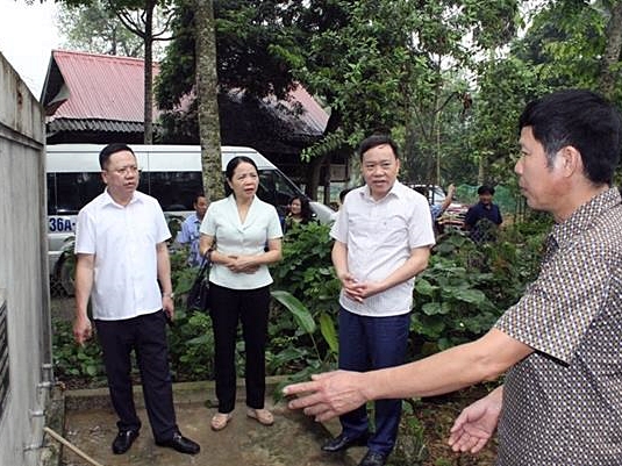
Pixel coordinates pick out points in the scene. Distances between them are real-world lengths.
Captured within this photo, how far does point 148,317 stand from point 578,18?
6286 millimetres

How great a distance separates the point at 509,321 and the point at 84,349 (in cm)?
410

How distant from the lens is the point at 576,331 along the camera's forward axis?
148 cm

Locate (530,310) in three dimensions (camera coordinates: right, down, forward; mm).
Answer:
(524, 186, 1503)

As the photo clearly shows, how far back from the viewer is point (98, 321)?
3372 mm

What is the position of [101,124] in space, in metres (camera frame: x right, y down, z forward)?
(-4.50, -2.33, 13.49)

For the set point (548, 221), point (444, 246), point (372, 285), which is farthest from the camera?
point (548, 221)

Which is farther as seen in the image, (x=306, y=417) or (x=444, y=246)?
(x=444, y=246)

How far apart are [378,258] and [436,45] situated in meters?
4.45

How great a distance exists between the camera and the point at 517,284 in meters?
4.95

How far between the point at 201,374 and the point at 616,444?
11.2 feet

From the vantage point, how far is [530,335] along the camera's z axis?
4.88 feet

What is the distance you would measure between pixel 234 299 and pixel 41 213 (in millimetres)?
1332

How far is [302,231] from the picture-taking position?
18.7 ft

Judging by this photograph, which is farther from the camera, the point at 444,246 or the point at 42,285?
the point at 444,246

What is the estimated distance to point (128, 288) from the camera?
333cm

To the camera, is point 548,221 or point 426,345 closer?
point 426,345

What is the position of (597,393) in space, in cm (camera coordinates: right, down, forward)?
(72, 40, 158)

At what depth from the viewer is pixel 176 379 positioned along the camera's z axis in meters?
4.56

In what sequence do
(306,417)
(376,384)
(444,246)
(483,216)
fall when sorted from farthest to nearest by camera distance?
(483,216), (444,246), (306,417), (376,384)

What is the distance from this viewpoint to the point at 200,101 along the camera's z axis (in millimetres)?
5724

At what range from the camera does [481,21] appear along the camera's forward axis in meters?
6.96

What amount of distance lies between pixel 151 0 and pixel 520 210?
9.51 m
